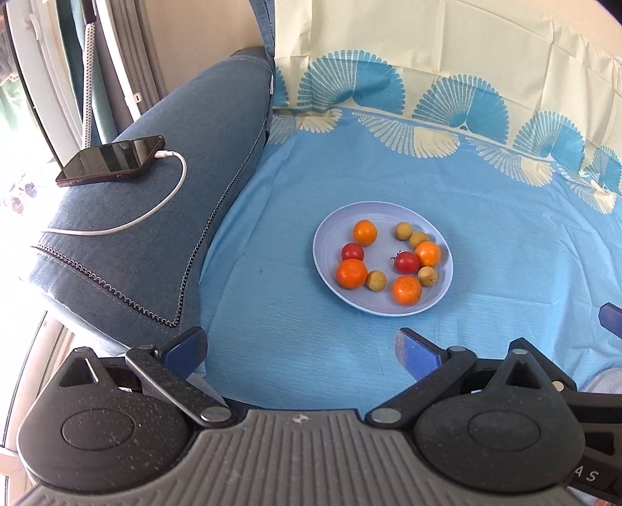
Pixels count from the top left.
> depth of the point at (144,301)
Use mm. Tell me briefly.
Approximately 250 mm.
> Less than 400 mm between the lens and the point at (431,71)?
no
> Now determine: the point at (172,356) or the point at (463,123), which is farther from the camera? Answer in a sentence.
I think the point at (463,123).
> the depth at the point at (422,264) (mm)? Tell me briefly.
Around 362 mm.
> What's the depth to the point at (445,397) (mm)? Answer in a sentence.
I'd say 69 mm.
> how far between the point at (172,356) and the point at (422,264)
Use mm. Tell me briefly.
roughly 337 mm
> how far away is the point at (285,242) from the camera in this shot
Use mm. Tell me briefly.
Roughly 409 mm from the viewpoint.
